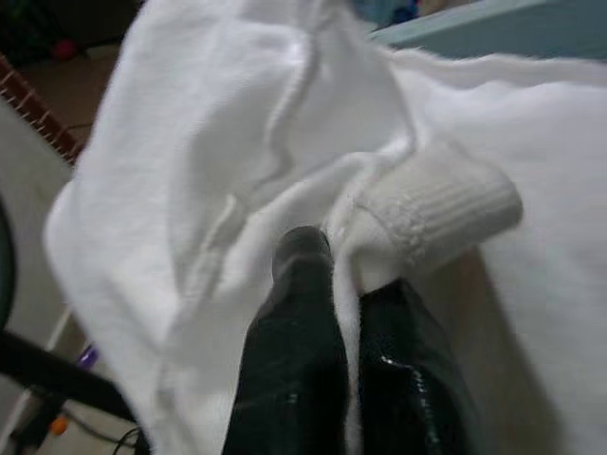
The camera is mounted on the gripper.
Tell me the distance from the viewpoint to the spot at pixel 17,162.
(a) 34.5 inches
(b) 62.2 inches
a
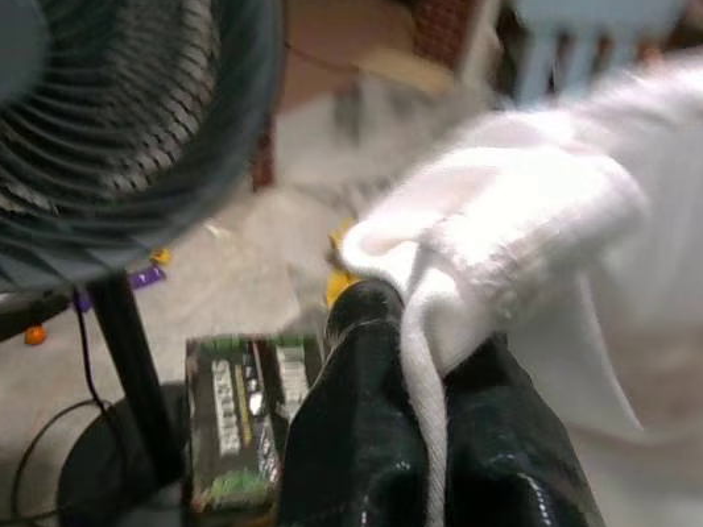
Tell me the distance from the viewpoint to the spot at pixel 73,277.
(a) 12.3 inches
(b) 8.6 inches
(c) 17.7 inches
a
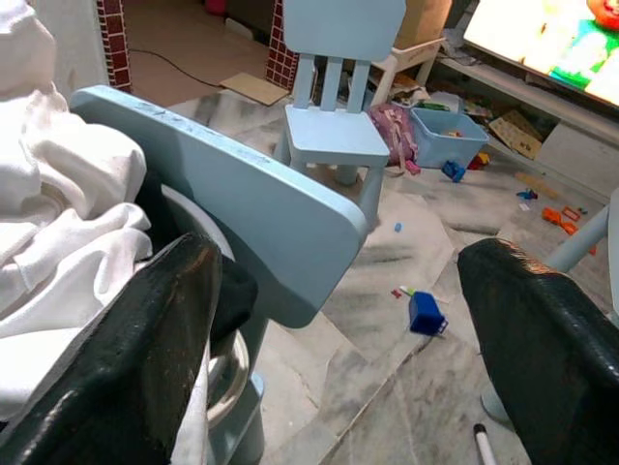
Tell me the distance from the viewpoint to the spot at pixel 366,146.
(a) 46.0 inches
(b) 27.5 inches
a
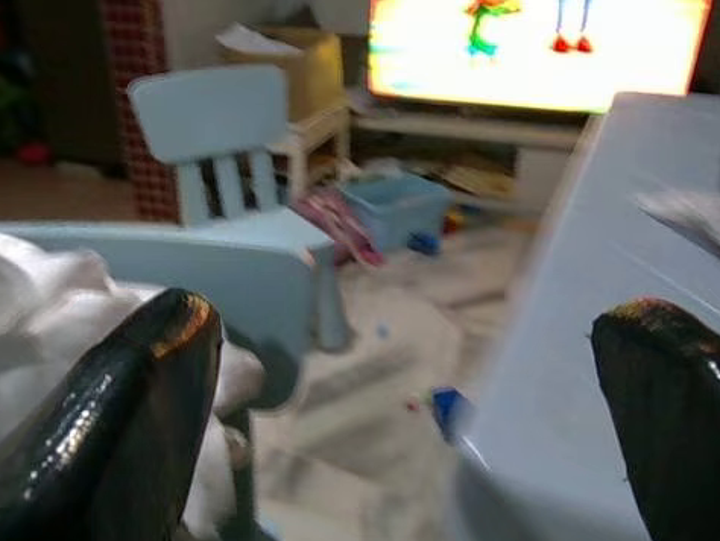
Tell me the distance from the viewpoint to the spot at pixel 189,356.
(a) 1.2 inches
(b) 2.0 inches
(c) 3.3 inches
c
